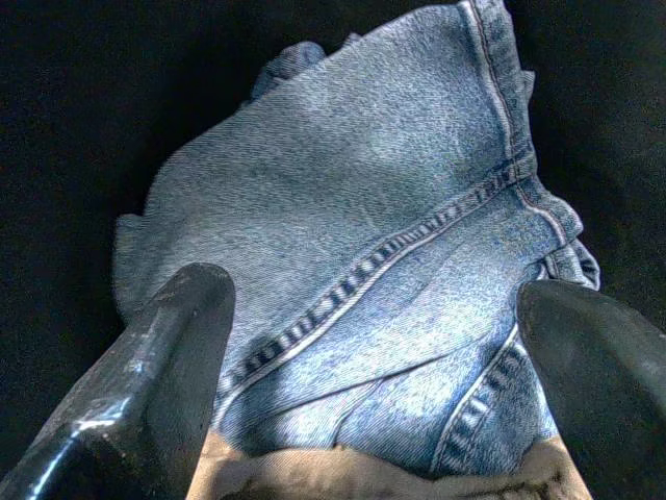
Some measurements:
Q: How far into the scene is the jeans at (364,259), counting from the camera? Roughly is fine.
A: The camera sees the jeans at (364,259) at a depth of 15 centimeters.
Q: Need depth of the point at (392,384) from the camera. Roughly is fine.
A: The range from the camera to the point at (392,384) is 14 centimeters.
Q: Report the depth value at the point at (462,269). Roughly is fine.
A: Measured from the camera, the point at (462,269) is 15 centimeters away.
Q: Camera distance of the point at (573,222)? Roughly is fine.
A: From where the picture was taken, the point at (573,222) is about 15 centimeters away.
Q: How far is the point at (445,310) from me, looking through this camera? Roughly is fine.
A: The camera sees the point at (445,310) at a depth of 14 centimeters.
